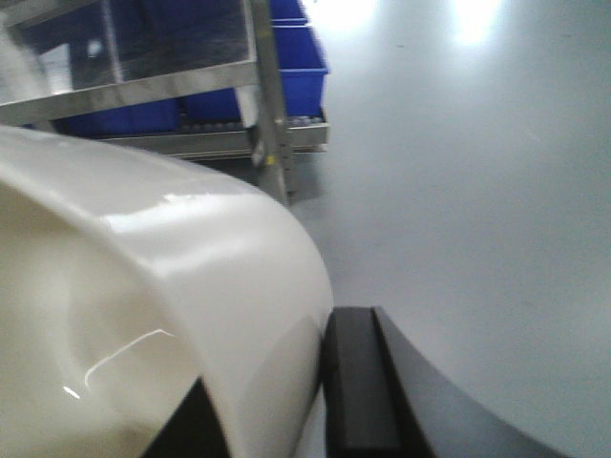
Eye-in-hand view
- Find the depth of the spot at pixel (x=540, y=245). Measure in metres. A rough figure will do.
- approximately 1.4 meters
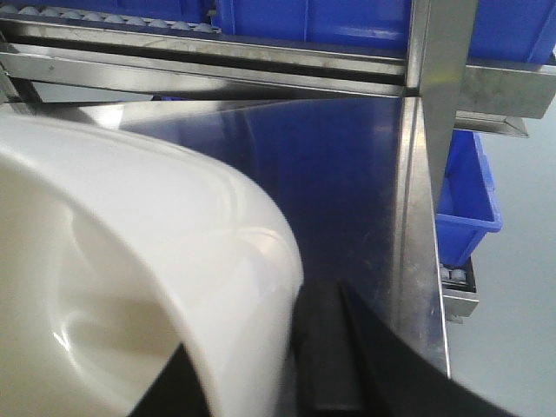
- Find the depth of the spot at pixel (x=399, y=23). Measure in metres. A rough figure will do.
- approximately 0.5 meters
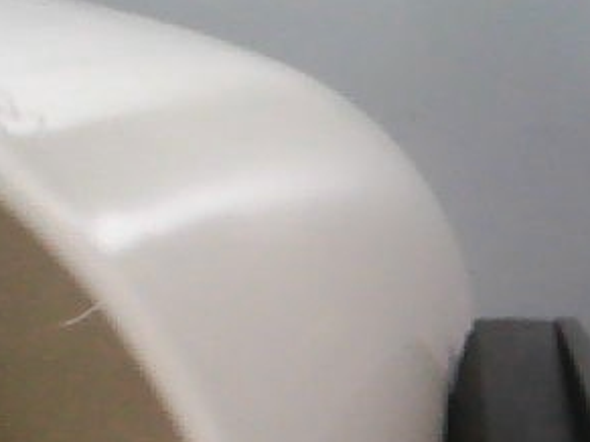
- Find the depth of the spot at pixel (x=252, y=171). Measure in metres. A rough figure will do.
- approximately 0.1 meters
